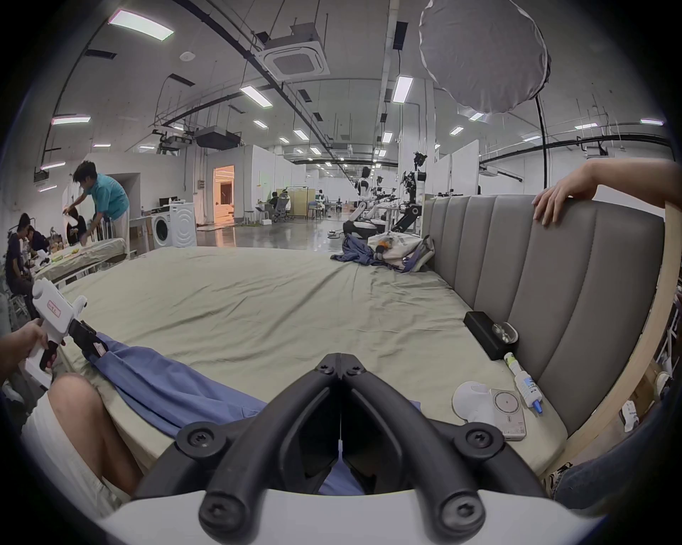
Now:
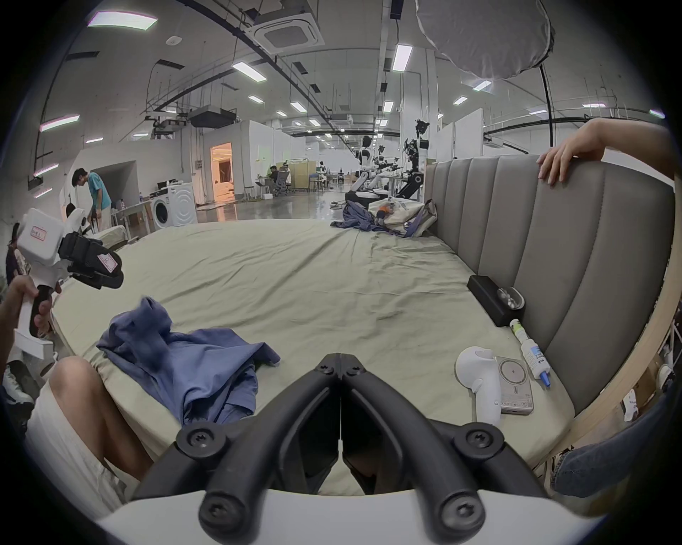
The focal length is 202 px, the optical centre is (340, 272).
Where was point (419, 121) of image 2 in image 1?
[417, 154]
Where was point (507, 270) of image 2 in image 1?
[502, 305]
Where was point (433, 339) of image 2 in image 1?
[431, 375]
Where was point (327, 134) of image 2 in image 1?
[327, 163]
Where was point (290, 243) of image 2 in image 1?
[291, 276]
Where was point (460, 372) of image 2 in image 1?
[457, 405]
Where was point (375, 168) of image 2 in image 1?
[373, 198]
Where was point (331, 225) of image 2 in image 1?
[332, 258]
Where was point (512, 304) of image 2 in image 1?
[506, 339]
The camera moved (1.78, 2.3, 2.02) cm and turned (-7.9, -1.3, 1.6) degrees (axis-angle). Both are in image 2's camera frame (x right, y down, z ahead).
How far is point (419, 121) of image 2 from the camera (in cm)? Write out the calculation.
In image 1: (417, 154)
Lens distortion: too large to triangulate
Depth by eye ~ 200.1 cm
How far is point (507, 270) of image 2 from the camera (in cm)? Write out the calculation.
In image 1: (502, 305)
Lens distortion: too large to triangulate
Depth by eye ~ 37.2 cm
